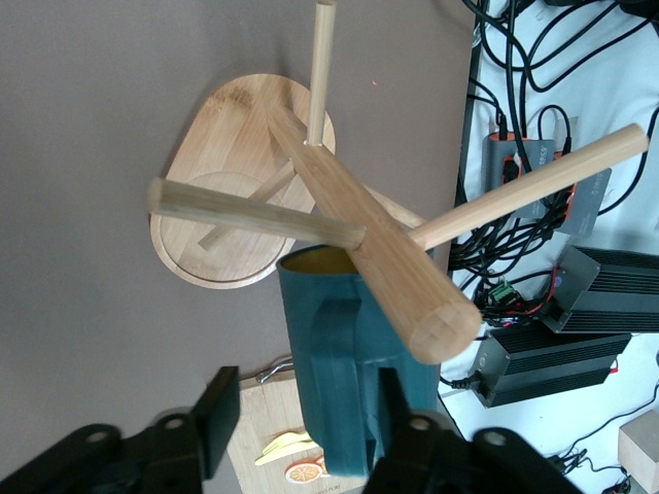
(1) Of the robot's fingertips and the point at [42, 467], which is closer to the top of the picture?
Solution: the robot's fingertips
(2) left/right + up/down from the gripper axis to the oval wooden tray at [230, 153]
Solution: left: 81 millimetres; up: 132 millimetres
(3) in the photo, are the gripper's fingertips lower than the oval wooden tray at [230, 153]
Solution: yes
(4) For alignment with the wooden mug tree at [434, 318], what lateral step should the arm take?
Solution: right: 40 millimetres
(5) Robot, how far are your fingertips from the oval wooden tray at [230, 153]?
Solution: 252 millimetres
